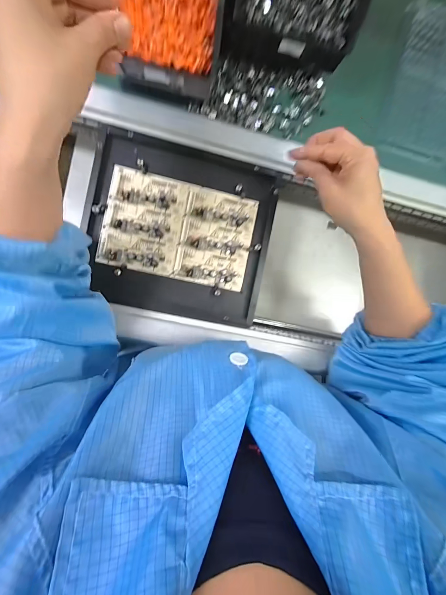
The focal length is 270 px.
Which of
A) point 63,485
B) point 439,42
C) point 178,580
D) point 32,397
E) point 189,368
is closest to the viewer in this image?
point 178,580

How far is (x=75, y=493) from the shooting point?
0.167m

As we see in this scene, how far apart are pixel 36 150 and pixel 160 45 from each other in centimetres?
23.0

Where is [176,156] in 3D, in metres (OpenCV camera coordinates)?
(-0.066, -0.200, 0.384)

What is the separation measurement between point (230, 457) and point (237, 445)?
12 mm

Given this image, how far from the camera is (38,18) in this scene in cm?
17.1

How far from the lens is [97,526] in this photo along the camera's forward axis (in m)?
0.165

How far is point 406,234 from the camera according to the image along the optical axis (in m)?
0.507

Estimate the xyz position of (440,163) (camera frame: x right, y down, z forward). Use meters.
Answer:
(0.350, -0.216, 0.435)

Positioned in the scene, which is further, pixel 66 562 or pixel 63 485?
pixel 63 485

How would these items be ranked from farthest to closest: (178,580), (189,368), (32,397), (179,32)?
1. (179,32)
2. (189,368)
3. (32,397)
4. (178,580)

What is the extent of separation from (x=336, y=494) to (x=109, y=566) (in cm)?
14.8

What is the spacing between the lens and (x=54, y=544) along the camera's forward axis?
0.499 ft

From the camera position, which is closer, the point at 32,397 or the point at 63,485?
the point at 63,485

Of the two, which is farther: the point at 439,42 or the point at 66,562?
the point at 439,42

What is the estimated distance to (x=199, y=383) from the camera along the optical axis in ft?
0.856

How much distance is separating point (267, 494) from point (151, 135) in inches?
16.83

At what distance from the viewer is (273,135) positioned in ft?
1.317

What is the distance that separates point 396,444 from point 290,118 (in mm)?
429

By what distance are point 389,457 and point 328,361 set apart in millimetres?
172

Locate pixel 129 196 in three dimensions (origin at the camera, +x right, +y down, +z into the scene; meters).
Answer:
(-0.130, -0.140, 0.374)

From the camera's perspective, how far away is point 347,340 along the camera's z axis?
1.241ft

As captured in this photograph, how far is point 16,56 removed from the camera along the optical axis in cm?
17.2
